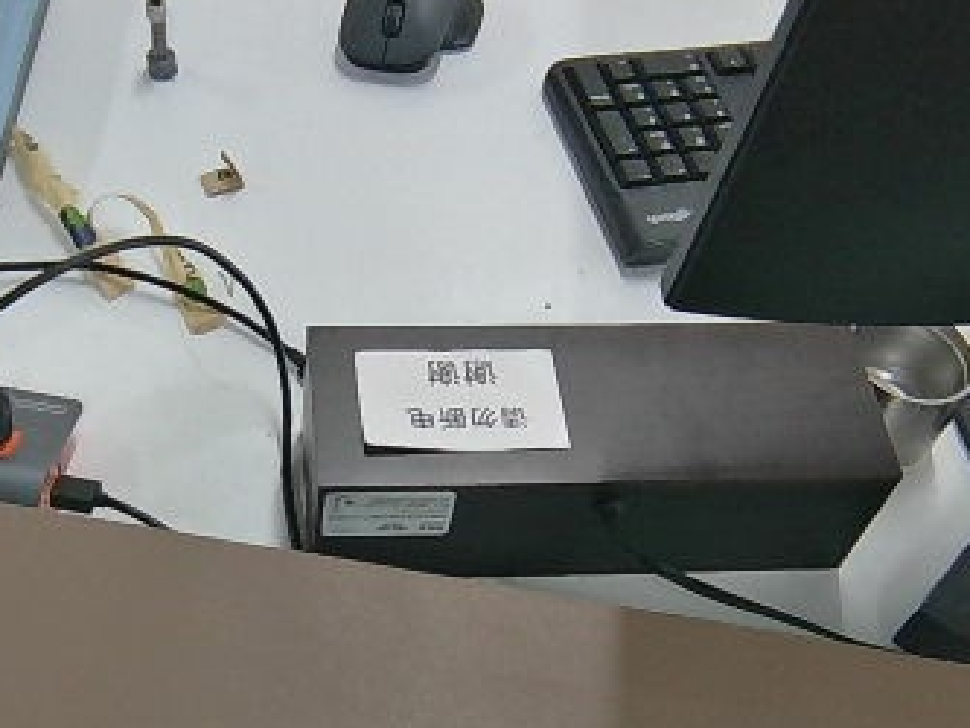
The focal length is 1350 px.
Prompt: is the black box located at column 726, row 444 thinner than 76 millimeters across
A. No
B. Yes
Response: A

Prompt: Figure out the length of the black box located at column 726, row 444.
A. 437 millimeters
B. 229 millimeters
Response: B

